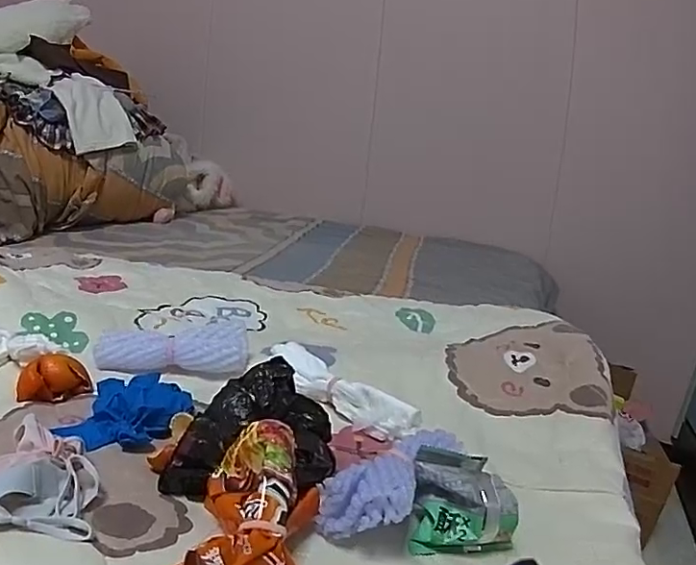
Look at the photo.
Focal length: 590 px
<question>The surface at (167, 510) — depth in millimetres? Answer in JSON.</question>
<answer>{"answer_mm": 333}</answer>
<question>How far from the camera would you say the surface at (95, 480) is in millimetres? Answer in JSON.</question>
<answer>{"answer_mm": 334}</answer>
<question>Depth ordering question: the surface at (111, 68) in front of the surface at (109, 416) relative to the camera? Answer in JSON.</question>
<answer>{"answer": false}</answer>
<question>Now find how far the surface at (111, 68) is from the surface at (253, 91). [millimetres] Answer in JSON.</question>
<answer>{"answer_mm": 479}</answer>
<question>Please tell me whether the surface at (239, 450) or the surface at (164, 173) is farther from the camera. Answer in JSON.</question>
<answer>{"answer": "surface at (164, 173)"}</answer>
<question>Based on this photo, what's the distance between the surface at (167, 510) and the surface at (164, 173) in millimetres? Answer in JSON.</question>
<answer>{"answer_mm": 1441}</answer>
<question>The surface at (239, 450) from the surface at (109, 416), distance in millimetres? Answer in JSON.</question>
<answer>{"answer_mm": 146}</answer>
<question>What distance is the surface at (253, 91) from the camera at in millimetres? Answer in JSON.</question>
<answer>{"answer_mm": 1939}</answer>
